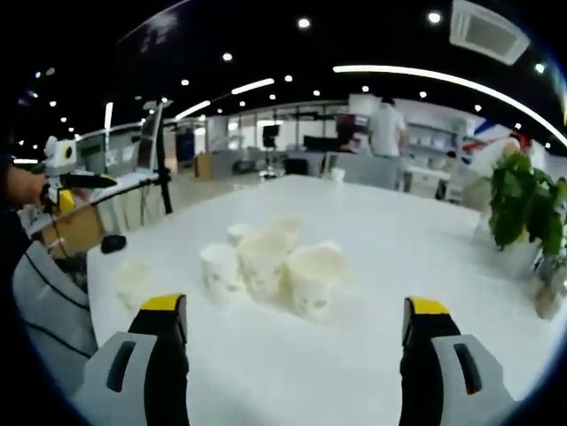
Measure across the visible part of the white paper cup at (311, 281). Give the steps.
Real size ≈ 6.4 cm
Endpoints: (291, 285), (343, 277)
Size in pixels = √((343 − 291)² + (285 − 277)²) = 53 px
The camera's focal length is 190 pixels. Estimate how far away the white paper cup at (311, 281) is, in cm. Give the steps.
Distance = focal length × real size ÷ size in pixels = 190 × 6.4 ÷ 53 = 22.9 cm
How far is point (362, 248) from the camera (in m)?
0.403
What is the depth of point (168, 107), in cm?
426.1
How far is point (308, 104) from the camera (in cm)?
515.2
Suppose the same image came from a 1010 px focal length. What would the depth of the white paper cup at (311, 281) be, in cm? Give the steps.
Distance = focal length × real size ÷ size in pixels = 1010 × 6.4 ÷ 53 = 122.0 cm
